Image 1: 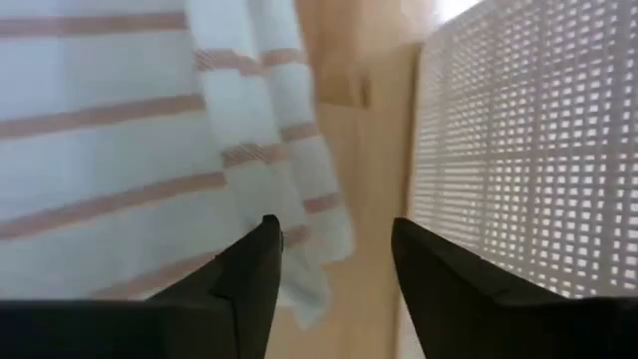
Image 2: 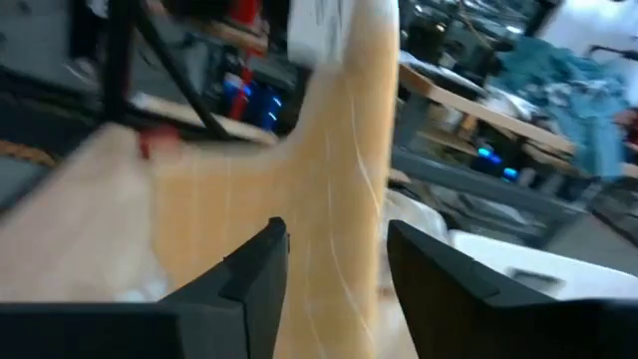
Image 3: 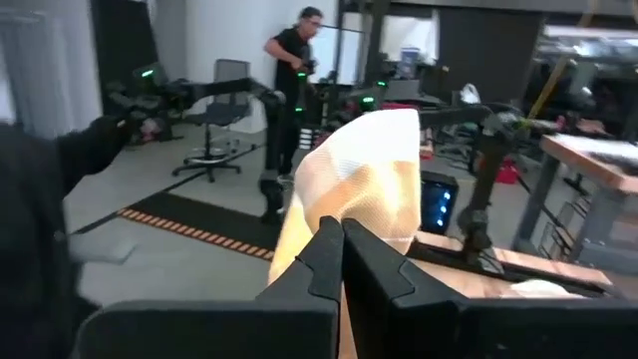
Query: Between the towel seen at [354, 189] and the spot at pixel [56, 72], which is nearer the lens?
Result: towel seen at [354, 189]
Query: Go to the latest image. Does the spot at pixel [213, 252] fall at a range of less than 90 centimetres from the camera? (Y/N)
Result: N
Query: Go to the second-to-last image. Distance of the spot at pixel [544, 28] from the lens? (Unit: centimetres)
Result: 447.9
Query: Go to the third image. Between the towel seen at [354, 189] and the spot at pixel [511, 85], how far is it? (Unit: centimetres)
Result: 473.4
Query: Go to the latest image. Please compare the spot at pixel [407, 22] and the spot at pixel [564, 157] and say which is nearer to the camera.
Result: spot at pixel [564, 157]
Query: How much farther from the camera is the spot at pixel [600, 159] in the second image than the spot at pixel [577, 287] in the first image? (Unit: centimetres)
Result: 123.1
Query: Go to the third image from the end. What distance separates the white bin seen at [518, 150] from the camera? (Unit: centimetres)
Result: 11.5
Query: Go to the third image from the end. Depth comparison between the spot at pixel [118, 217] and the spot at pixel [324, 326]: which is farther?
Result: spot at pixel [324, 326]
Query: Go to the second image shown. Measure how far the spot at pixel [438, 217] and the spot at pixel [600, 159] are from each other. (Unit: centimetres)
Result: 117.3
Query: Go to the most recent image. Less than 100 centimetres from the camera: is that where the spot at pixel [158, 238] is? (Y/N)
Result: N
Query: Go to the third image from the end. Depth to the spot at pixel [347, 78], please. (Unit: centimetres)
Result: 16.9
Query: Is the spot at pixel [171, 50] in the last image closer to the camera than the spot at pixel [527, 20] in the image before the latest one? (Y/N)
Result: Y
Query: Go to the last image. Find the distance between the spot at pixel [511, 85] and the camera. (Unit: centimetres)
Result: 401.3
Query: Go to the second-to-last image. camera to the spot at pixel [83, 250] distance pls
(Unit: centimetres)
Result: 39.8
